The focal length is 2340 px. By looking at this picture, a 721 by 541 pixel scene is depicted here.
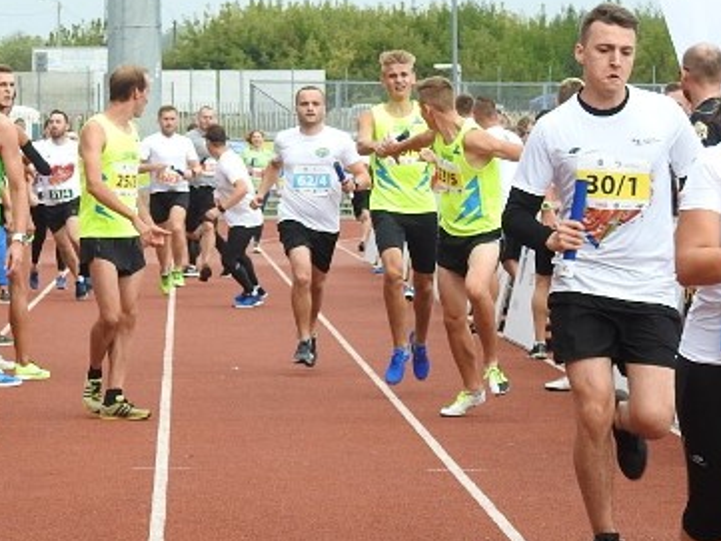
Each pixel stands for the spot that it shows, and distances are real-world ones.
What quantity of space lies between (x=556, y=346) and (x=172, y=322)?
14.0m

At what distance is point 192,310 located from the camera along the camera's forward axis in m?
24.9

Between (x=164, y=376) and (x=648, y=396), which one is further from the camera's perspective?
(x=164, y=376)

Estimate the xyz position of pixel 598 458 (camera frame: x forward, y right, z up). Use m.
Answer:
(9.29, 0.94, -0.74)

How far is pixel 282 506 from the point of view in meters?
11.2

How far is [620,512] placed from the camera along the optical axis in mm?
10959

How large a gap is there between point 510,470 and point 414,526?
76.2 inches

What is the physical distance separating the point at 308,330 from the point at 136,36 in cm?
1256

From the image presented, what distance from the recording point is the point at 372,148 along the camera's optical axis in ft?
51.7

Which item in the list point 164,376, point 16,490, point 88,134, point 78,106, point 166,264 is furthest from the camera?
point 78,106

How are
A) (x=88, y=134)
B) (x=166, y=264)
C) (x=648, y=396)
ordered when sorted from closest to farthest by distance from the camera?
1. (x=648, y=396)
2. (x=88, y=134)
3. (x=166, y=264)

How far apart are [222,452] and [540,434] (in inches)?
79.0

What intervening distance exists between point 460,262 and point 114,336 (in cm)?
227

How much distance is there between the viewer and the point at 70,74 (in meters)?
63.3

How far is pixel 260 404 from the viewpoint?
619 inches

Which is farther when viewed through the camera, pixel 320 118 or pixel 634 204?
pixel 320 118

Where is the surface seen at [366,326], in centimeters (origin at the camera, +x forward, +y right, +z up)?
(2251, 6, -54)

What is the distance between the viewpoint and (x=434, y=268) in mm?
16477

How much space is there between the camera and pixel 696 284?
23.6 feet

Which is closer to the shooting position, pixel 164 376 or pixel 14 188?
pixel 14 188

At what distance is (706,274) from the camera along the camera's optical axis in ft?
23.5

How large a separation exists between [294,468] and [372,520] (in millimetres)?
1855

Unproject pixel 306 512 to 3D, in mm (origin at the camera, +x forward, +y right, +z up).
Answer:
(10994, -254, -1136)
